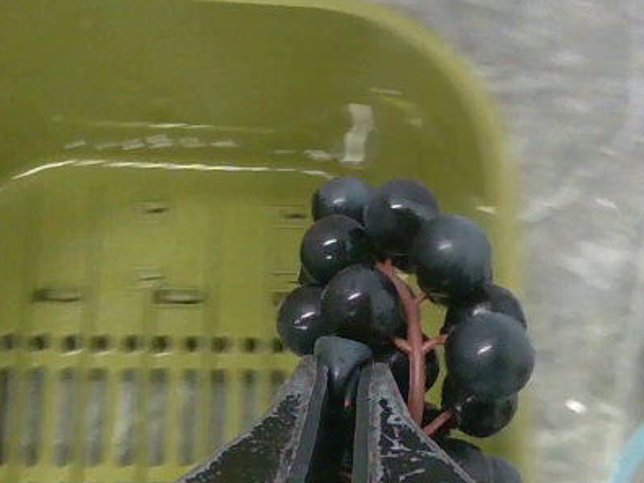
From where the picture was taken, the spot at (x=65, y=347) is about 0.38 meters away.
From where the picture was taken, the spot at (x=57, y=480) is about 0.37 meters away.
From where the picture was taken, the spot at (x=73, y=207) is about 0.40 meters away.
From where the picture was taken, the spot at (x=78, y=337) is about 0.39 meters away.
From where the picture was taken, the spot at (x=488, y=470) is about 0.15 meters away.
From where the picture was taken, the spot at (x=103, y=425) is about 0.37 meters away.
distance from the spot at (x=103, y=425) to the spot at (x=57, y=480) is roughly 0.04 meters
